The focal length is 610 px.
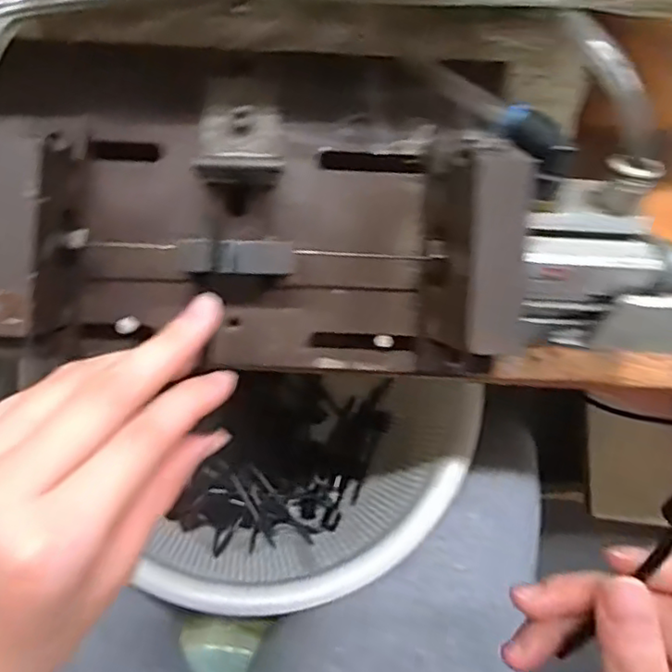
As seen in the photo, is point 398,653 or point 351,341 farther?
point 398,653

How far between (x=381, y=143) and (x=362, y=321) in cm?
8.3

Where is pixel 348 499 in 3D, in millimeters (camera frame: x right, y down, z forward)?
(5, 141, 569)

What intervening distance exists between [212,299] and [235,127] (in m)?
0.092

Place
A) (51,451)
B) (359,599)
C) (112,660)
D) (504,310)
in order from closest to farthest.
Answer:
(51,451) → (504,310) → (112,660) → (359,599)

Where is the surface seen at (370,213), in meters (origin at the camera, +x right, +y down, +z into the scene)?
(0.014, -0.059, 0.281)

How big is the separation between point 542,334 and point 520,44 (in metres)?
0.146

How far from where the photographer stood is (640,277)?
0.241 meters

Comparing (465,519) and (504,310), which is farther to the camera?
(465,519)

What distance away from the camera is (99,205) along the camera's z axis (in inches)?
10.48

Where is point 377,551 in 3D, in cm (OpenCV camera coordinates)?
(2.4, 15.2, 47.2)

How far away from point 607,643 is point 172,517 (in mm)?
392

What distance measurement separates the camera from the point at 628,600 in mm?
222

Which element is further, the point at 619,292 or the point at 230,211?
the point at 230,211

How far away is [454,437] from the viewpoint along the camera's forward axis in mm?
509

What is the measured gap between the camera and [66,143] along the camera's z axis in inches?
9.34

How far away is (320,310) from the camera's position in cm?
28.8

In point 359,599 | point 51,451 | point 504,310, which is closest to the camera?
point 51,451

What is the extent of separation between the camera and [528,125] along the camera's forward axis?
224 millimetres

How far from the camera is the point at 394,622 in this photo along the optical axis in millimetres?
441

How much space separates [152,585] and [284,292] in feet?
0.857

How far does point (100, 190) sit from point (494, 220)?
0.568 feet

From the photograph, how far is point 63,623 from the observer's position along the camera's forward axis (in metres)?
0.177
